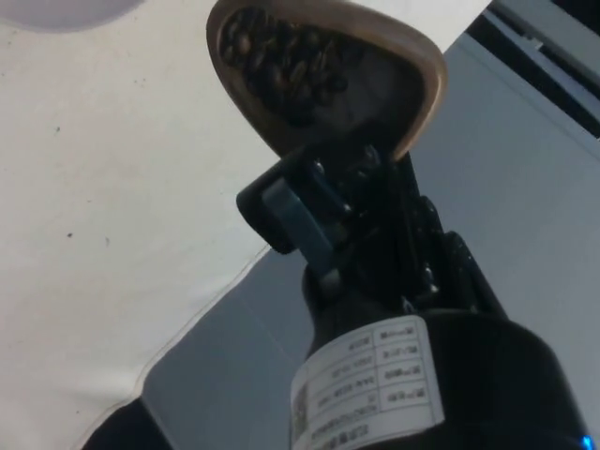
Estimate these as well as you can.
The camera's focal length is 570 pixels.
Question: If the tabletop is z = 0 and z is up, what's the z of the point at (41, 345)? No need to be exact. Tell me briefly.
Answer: It's 0.00 m up.

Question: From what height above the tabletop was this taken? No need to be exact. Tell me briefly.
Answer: The camera is at 0.28 m.

